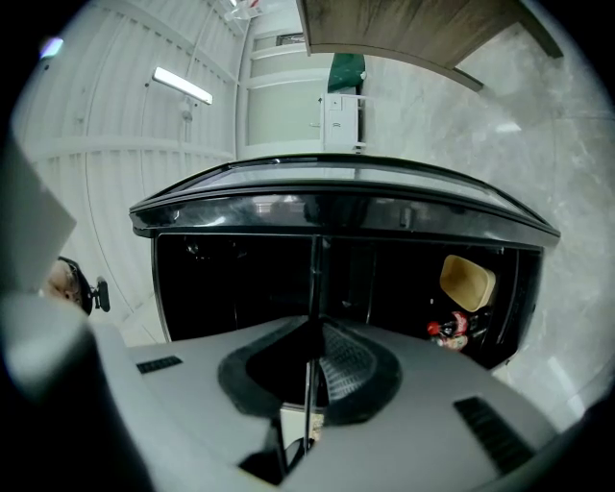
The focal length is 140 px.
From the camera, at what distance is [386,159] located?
1.231ft

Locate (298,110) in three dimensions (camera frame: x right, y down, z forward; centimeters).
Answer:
(-29.5, -285.2, 239.5)

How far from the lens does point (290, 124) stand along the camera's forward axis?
2.52 meters

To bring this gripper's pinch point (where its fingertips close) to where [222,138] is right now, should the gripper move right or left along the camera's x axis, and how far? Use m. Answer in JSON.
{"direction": "left", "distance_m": 1.907}

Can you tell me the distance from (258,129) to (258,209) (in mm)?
3756

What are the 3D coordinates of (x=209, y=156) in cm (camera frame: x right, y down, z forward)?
(-192.2, -167.8, 214.1)

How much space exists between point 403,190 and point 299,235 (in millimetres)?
99

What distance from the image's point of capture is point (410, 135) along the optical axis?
86.7 cm

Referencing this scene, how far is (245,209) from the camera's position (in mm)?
122

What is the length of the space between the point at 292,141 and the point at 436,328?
3423 mm

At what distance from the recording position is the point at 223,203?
12.3 centimetres

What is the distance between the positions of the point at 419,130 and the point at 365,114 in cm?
192.7

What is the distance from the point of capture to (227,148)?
2.58 metres

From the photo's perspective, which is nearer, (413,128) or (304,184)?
(304,184)

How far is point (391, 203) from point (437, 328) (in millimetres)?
341

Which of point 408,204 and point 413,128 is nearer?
point 408,204

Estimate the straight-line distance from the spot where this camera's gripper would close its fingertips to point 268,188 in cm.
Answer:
10.8

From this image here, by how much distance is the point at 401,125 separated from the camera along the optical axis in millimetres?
976

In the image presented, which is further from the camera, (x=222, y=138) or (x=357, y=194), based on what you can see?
(x=222, y=138)

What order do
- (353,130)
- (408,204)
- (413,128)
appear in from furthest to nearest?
(353,130) > (413,128) > (408,204)

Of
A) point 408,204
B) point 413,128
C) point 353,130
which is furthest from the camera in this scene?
point 353,130

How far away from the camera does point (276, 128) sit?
2.58 meters

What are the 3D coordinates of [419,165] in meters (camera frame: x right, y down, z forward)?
(0.331, -0.246, 0.356)

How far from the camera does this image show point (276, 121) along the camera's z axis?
252.6cm

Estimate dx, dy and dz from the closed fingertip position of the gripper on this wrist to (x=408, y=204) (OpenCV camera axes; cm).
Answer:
(9.2, -8.9, 0.5)

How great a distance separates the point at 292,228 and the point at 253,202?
43 mm
